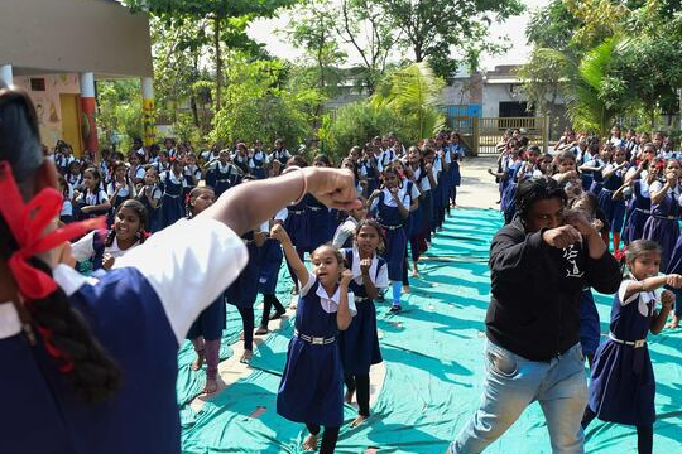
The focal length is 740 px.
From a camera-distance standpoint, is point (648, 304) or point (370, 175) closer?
point (648, 304)

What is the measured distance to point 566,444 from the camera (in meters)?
3.68

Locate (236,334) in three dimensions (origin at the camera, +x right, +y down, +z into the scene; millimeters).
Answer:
(-1070, 1108, 7519)

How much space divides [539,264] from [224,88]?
783 inches

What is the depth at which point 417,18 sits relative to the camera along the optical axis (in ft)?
107

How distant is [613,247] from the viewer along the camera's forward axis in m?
10.4

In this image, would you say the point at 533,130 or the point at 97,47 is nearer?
the point at 97,47

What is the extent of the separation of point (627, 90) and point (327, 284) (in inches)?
734

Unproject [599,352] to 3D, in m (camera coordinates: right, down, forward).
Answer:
(1.55, 0.76, 4.53)

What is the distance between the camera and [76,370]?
93 cm

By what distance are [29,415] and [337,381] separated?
143 inches

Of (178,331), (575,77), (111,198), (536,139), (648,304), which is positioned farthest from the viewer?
(536,139)

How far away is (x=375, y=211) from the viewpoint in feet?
28.2

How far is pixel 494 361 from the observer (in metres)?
3.78

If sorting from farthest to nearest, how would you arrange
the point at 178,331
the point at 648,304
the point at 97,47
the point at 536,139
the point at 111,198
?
the point at 536,139 > the point at 97,47 > the point at 111,198 > the point at 648,304 > the point at 178,331

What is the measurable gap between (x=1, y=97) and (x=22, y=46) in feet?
55.4

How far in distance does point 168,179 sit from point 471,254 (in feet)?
17.1

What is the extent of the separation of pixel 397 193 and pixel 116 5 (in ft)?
44.8

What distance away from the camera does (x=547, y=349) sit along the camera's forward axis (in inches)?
142

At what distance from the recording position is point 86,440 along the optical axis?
99 cm

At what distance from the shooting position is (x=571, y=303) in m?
3.67

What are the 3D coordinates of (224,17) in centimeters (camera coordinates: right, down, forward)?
(-305, -546, 1943)

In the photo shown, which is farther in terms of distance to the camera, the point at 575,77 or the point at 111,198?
the point at 575,77
